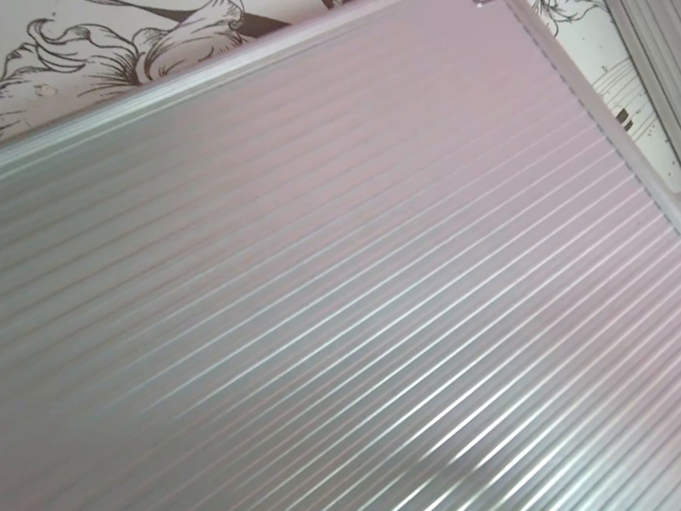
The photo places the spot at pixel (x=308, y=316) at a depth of 12cm.
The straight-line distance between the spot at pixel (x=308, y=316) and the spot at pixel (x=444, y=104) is 7cm.
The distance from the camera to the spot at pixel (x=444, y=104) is 15cm.
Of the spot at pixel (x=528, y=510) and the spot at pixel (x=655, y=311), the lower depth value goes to the spot at pixel (x=528, y=510).
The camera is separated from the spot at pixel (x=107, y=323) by 12cm.
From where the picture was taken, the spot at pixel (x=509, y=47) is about 16cm away.
